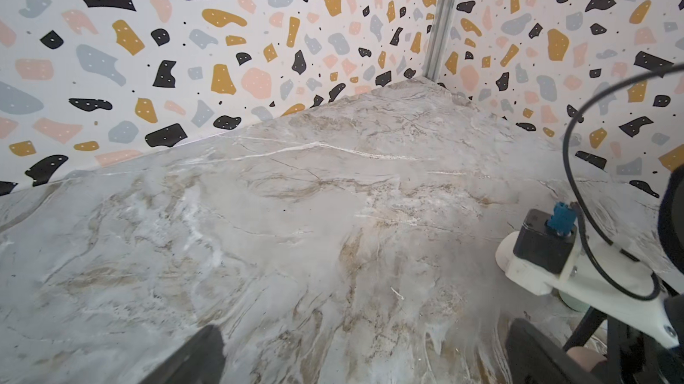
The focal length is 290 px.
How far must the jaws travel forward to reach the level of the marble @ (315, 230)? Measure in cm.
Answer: Roughly 24.9 cm
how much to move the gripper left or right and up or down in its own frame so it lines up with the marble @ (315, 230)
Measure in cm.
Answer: 5.9 cm left, 14.1 cm down
